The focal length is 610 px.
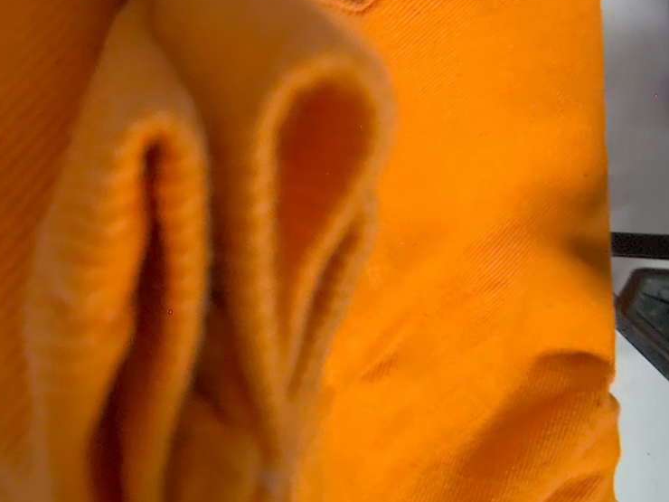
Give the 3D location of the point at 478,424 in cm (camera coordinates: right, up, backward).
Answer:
(4.4, -5.2, -23.0)

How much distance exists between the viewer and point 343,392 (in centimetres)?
19.6

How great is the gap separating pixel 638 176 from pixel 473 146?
0.175 metres

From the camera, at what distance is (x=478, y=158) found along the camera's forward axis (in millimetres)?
205

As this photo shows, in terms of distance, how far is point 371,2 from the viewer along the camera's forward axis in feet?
0.523

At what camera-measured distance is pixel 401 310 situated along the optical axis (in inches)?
7.91

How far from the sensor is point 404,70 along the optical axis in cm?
17.5

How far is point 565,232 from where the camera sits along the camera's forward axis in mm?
236

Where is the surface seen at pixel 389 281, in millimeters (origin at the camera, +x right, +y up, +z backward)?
(14, -8, -195)

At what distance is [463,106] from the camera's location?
0.195m

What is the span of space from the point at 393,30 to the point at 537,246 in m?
0.095

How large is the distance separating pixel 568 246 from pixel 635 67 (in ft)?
0.447

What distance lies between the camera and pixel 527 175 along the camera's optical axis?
220 millimetres

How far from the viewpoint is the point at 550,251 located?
0.234 m

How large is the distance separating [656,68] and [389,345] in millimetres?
227

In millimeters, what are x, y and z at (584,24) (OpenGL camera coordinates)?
(78, 71, -220)
